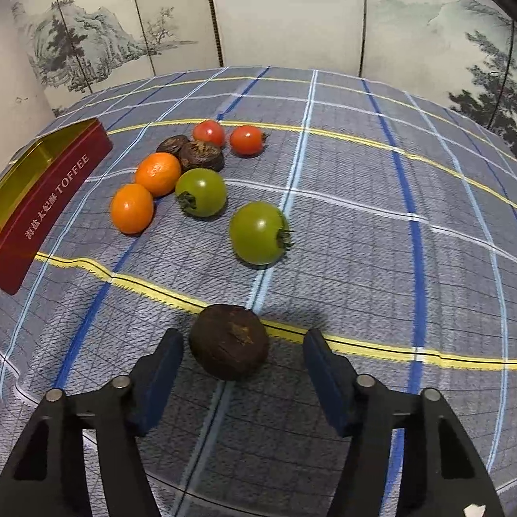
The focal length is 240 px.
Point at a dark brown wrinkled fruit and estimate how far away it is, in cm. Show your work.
Pixel: (229, 342)
Opposite edges: (192, 324), (265, 360)
Size in the image = √((265 - 192)² + (360 - 324)²) = 81 px
True size ≈ 3.8 cm
Depth = focal length · true size / size in the image = 240 · 3.8 / 81 = 11.3 cm
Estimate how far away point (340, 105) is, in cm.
27.2
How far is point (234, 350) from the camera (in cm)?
10.3
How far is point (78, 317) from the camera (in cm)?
13.8
